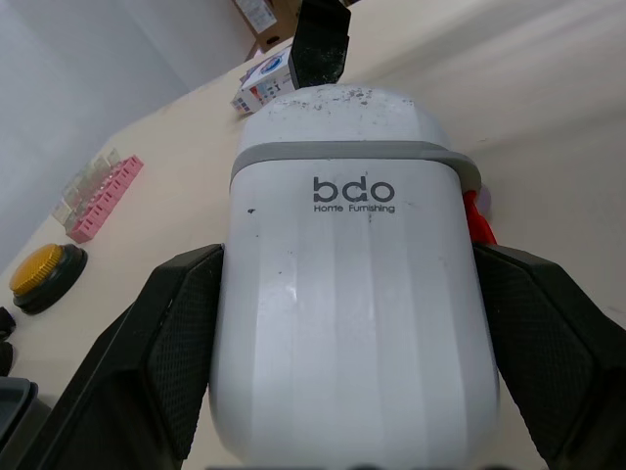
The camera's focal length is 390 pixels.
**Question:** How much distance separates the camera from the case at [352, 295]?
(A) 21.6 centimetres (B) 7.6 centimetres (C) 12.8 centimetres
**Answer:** B

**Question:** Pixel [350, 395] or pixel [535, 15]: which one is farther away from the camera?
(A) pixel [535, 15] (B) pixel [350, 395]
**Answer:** A

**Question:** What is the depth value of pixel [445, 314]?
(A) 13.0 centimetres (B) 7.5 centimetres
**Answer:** B

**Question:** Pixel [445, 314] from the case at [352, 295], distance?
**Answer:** 1.9 centimetres

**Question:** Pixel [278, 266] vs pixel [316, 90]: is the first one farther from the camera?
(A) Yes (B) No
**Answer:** B

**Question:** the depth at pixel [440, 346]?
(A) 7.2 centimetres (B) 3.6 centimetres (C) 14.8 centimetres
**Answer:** A

